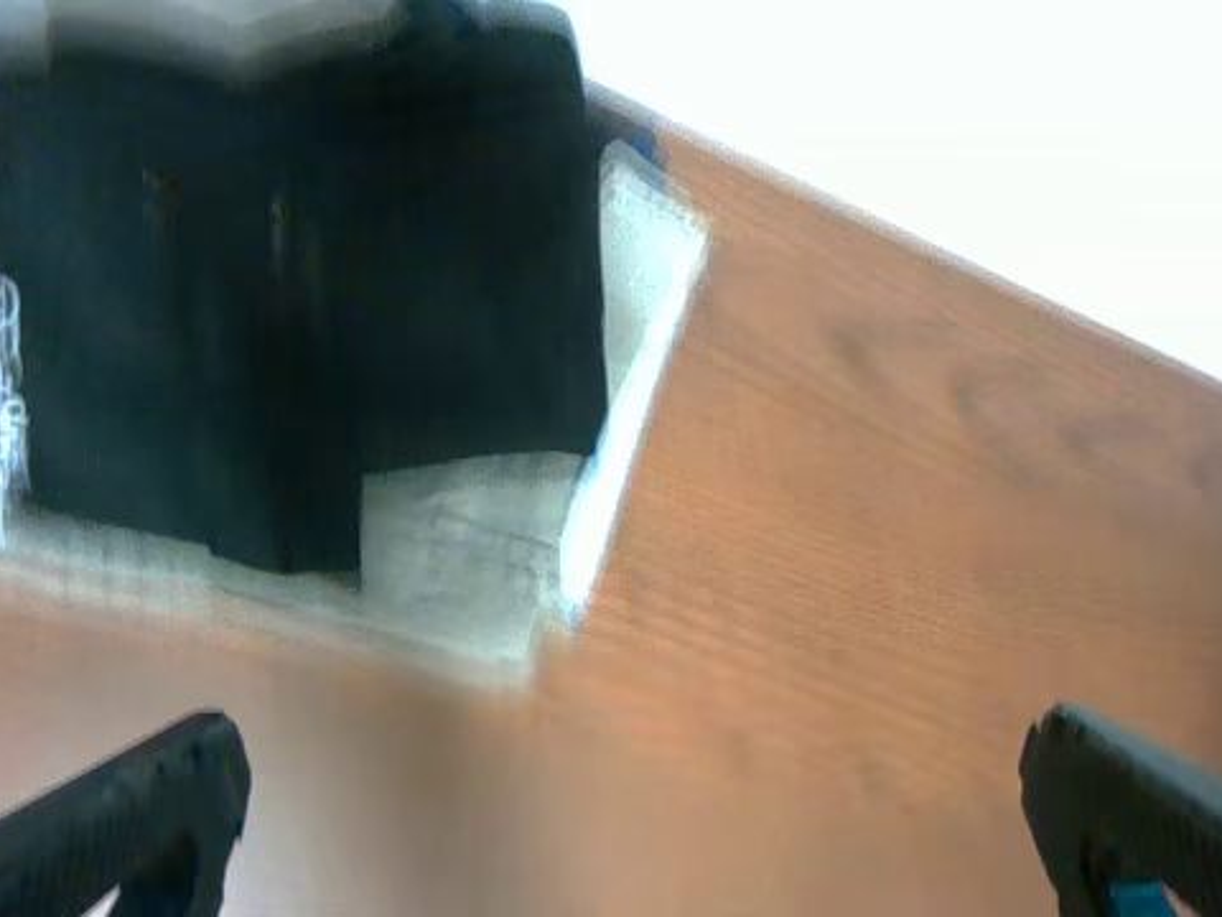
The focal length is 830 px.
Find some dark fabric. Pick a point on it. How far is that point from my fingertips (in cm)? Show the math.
Where the fingertips would meet: pixel (629, 753), depth ≈ 9.5 cm
Dark fabric: pixel (294, 243), depth ≈ 27.9 cm
Ahead = object depth − fingertip depth = 27.9 − 9.5 = 18.4 cm
Right of the fingertips ≈ -11.6 cm
Down from the fingertips ≈ -10.7 cm
Total distance = √(ahead² + right² + down²) = √(18.4² + (-11.6)² + (-10.7)²) = 24.2 cm
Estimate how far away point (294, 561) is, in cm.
31.0
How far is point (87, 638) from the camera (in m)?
0.322
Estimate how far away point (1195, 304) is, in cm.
55.4
